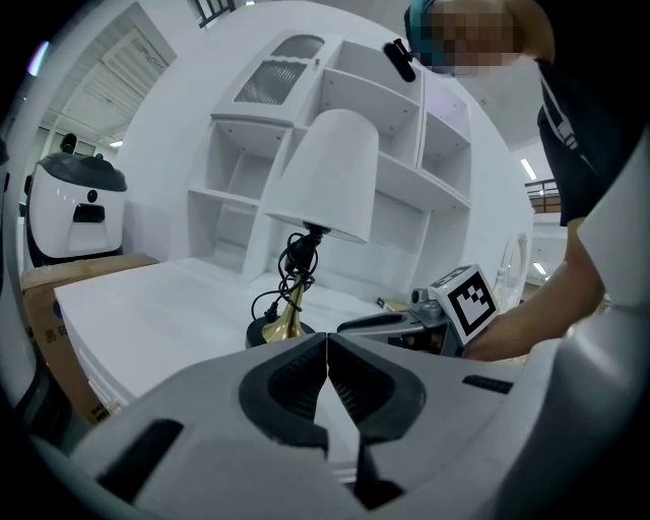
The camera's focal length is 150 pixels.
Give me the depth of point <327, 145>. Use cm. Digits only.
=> 15.4
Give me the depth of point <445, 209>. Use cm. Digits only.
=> 55.5
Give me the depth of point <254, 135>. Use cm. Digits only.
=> 41.0
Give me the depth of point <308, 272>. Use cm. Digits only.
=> 22.0
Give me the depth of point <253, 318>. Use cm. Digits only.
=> 26.9
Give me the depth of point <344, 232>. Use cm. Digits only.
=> 16.0
